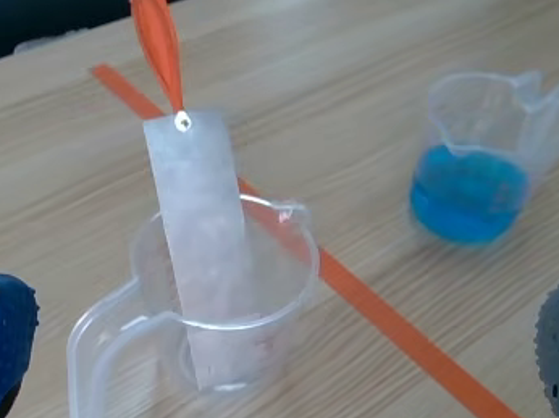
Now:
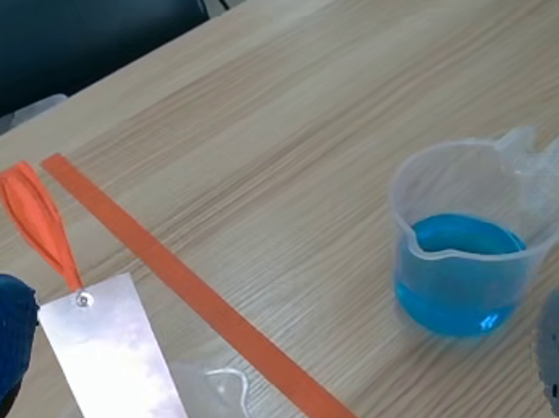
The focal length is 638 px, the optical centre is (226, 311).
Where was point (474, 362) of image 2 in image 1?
[473, 263]
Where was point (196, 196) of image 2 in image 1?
[234, 113]
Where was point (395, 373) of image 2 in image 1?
[406, 264]
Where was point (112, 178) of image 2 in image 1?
[156, 89]
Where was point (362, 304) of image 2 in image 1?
[380, 211]
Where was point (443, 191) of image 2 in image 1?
[461, 120]
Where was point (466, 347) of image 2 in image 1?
[467, 252]
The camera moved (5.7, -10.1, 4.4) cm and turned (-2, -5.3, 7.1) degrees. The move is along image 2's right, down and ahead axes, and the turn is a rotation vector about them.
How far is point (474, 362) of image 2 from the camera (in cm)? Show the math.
Match in image 1: (473, 263)
Lens distortion: small
With the camera's turn undone = (473, 263) rotated by (2, 5.3, -7.1) degrees = (535, 203)
Parallax in y = 203 - 362 = -159 px
Pixels from centre = 203 - 311 = -108 px
Depth = (focal length * move down - pixels from centre * move ahead) / parallax = (638 * (-10.1) - (-108) * 4.4) / (-159) = (-6443.8 - (-475.2)) / (-159) = -5968.6 / (-159) = 37.5 cm
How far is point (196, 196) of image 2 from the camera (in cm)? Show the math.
Match in image 1: (234, 113)
Lens distortion: small
With the camera's turn undone = (234, 113) rotated by (2, 5.3, -7.1) degrees = (267, 84)
Parallax in y = 84 - 196 = -112 px
Pixels from centre = 84 - 311 = -227 px
Depth = (focal length * move down - pixels from centre * move ahead) / parallax = (638 * (-10.1) - (-227) * 4.4) / (-112) = (-6443.8 - (-998.8)) / (-112) = -5445 / (-112) = 48.6 cm
